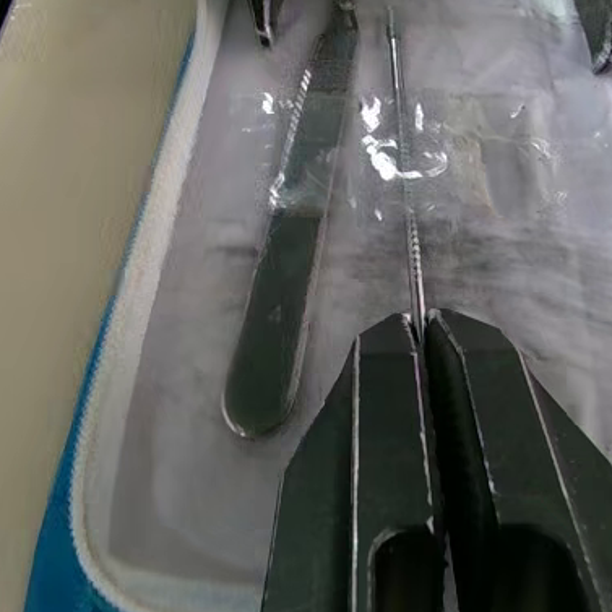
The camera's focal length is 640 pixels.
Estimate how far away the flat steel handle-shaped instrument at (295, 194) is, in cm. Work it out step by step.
Physical size ≈ 1.1 cm
Opposite edges: (272, 190), (329, 202)
Size in pixels = √((329 − 272)² + (202 − 190)²) = 58 px
Depth = focal length × physical size / size in pixels = 640 × 1.1 / 58 = 12.1 cm
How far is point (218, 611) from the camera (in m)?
0.09
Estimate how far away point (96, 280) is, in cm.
11.7
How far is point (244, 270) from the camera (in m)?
0.11
